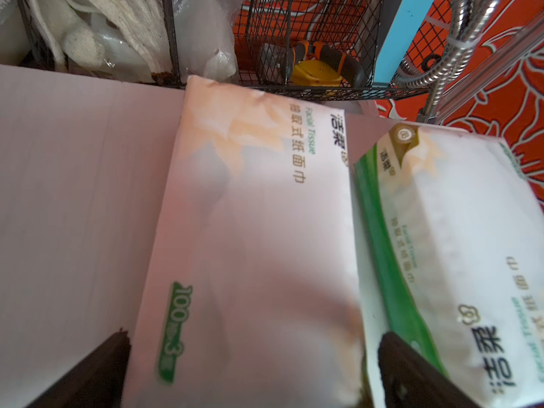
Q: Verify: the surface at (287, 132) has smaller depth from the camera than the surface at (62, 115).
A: Yep.
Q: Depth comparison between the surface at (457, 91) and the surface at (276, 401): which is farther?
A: The surface at (457, 91) is the more distant one.
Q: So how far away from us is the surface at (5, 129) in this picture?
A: It's 132 millimeters away.
